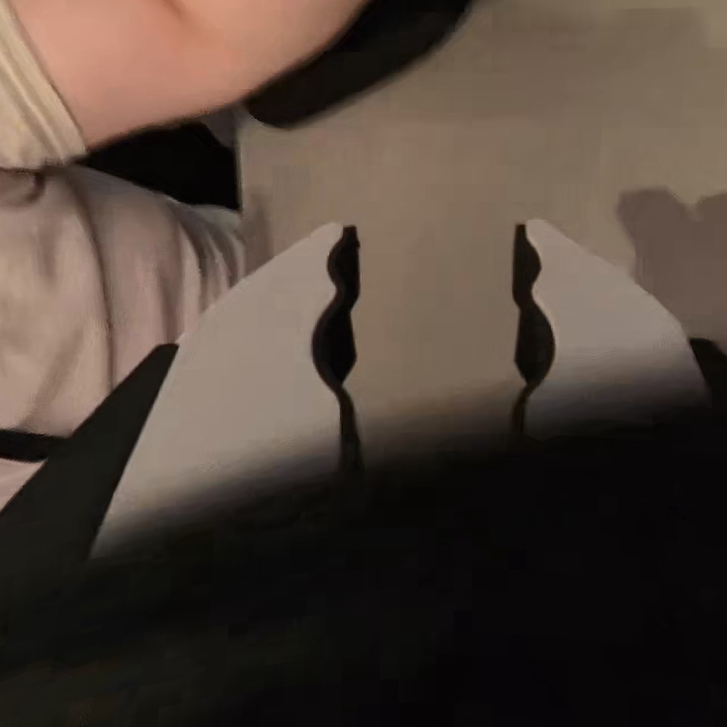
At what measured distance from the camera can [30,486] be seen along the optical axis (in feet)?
0.267

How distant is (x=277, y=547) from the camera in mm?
72

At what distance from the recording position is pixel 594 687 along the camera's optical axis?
5.3 cm

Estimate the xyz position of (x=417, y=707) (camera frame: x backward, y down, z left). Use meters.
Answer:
(-0.056, 0.027, -0.005)

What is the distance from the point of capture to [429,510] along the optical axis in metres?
0.239

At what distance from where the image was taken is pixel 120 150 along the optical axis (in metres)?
0.540

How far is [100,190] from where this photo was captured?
0.414 meters

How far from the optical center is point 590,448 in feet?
0.250

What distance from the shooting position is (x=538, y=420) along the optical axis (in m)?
0.080

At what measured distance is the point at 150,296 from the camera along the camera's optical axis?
0.409 meters
